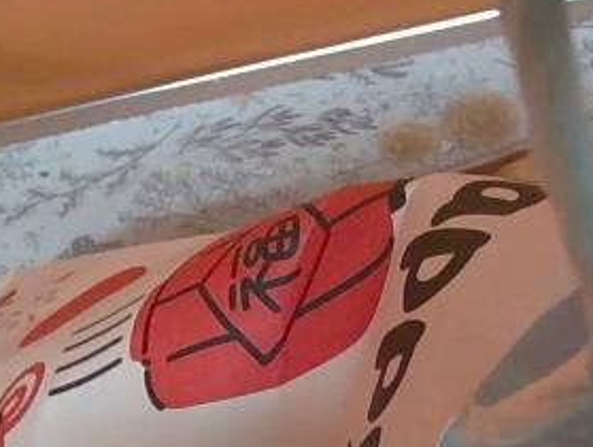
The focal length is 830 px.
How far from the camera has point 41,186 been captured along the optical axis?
464 mm

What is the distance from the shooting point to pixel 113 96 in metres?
0.53

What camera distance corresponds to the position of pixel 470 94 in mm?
450

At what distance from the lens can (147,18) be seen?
49.6 centimetres

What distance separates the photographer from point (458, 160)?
42.4 centimetres

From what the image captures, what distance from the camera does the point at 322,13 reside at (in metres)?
0.51

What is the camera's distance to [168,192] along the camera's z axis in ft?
1.46

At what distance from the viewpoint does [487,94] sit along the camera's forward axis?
17.63 inches

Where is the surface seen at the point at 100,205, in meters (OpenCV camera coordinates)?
(-0.103, -0.009, 0.447)

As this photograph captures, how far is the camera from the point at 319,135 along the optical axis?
0.45 metres
